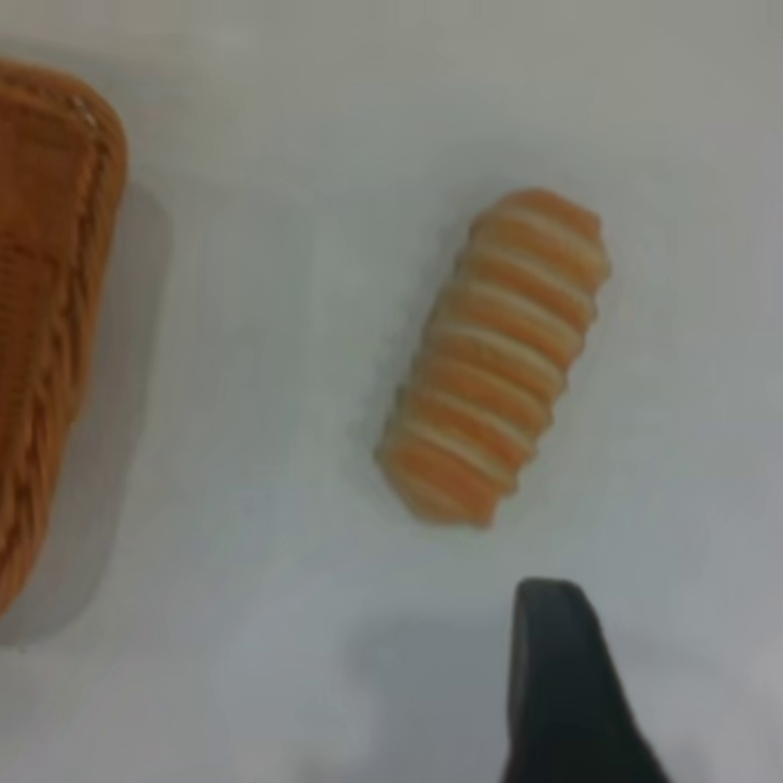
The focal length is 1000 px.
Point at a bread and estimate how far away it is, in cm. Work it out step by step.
Position in the image: (511, 320)
Opposite edges: (426, 517), (564, 200)
Size in the image = √((564 − 426)² + (517 − 200)²) = 346 px
Real size ≈ 14.4 cm
Depth = focal length × real size ÷ size in the image = 1000 × 14.4 ÷ 346 = 41.6 cm
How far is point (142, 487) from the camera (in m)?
0.417
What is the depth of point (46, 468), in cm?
32.9
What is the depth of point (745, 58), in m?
0.474
